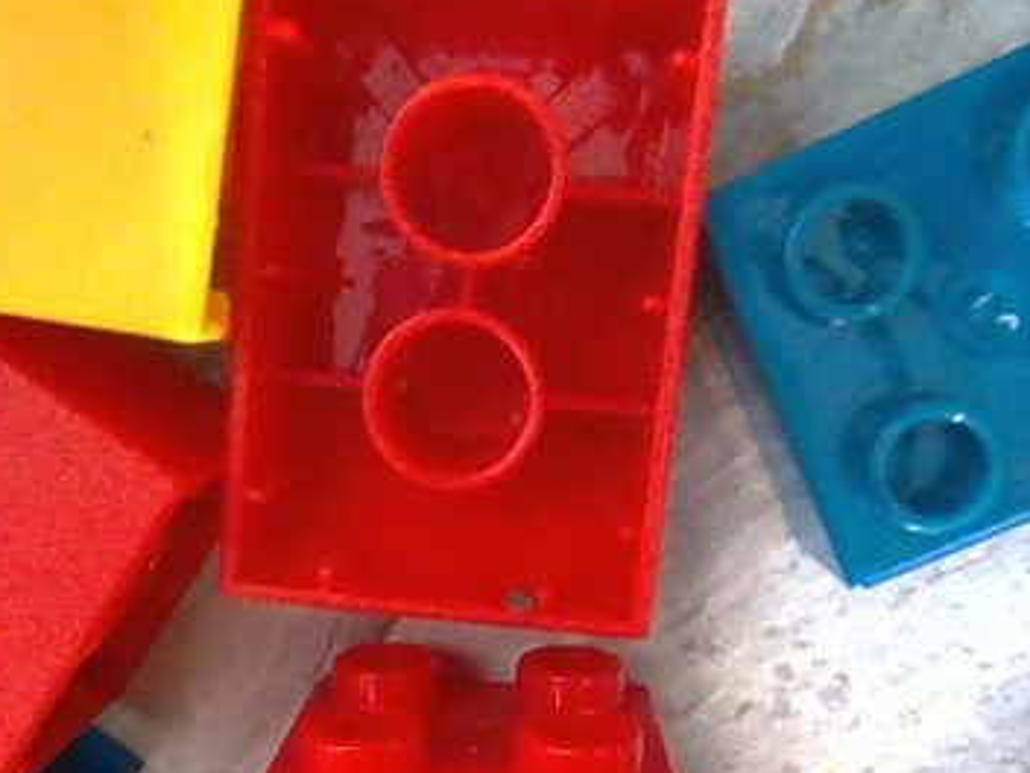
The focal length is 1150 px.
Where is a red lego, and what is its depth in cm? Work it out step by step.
Location: (478, 95)
Opposite edges: (245, 243), (687, 286)
Size in the image = sqrt((687 - 245)^2 + (286 - 243)^2) = 444 px
Physical size: about 3.1 cm
Depth = focal length * physical size / size in the image = 1150 * 3.1 / 444 = 8.0 cm
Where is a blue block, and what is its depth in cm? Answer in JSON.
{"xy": [978, 300], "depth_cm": 8.1}
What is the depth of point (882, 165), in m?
0.08
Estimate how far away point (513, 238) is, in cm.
8.2
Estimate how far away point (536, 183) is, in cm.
8.4
